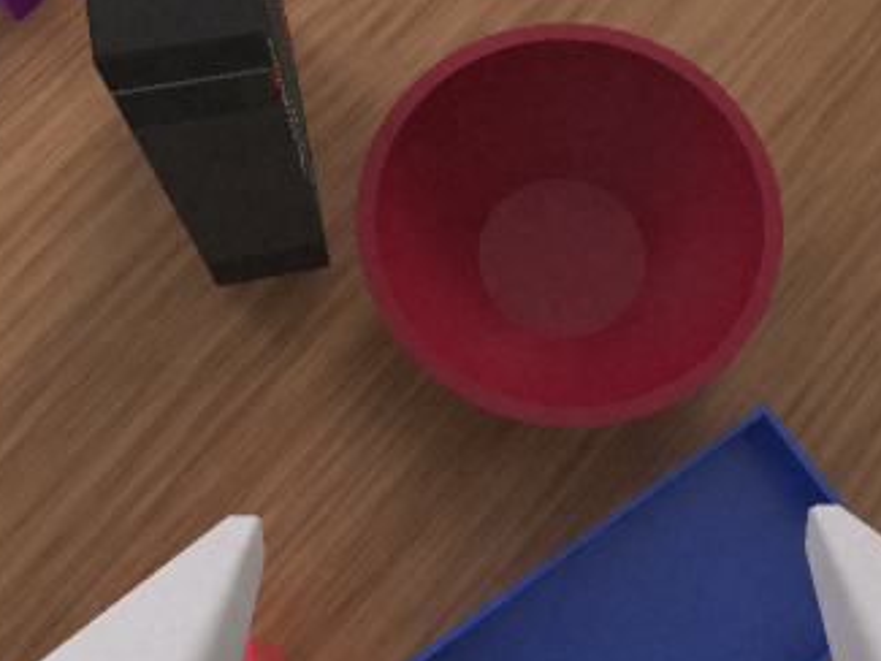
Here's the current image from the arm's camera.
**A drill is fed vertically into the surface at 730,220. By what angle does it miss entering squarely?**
54°

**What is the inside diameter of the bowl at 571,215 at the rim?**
9.7 centimetres

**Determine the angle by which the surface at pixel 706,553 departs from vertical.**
90°

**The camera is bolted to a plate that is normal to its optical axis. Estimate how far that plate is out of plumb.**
75°

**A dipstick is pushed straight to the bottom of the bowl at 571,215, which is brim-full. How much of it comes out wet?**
3.3 centimetres

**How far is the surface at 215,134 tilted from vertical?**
0°

